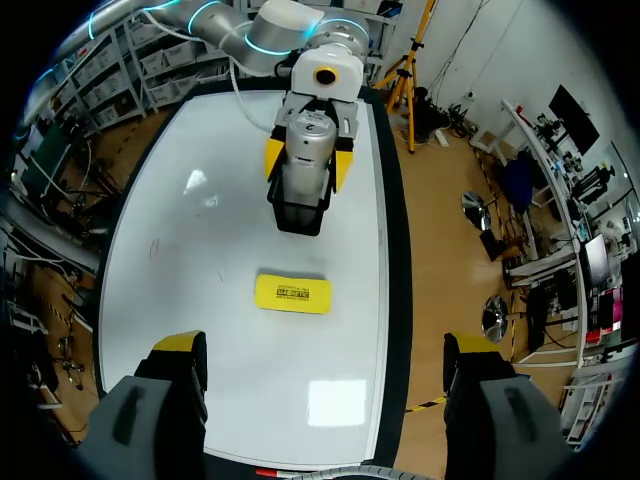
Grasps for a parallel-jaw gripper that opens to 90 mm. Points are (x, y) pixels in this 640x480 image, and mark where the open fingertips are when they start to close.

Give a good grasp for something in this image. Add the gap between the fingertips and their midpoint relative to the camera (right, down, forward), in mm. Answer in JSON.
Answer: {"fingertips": [[291, 318], [295, 273]], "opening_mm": 69, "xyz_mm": [-48, 77, 307]}

